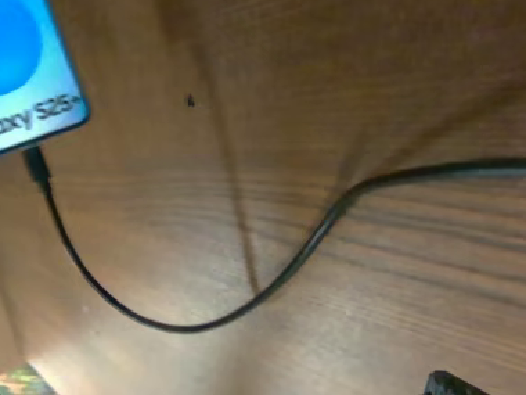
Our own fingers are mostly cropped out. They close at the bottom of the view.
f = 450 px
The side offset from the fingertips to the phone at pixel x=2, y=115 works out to 10.1 centimeters left.
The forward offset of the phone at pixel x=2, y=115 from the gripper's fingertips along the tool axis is 14.6 centimeters.
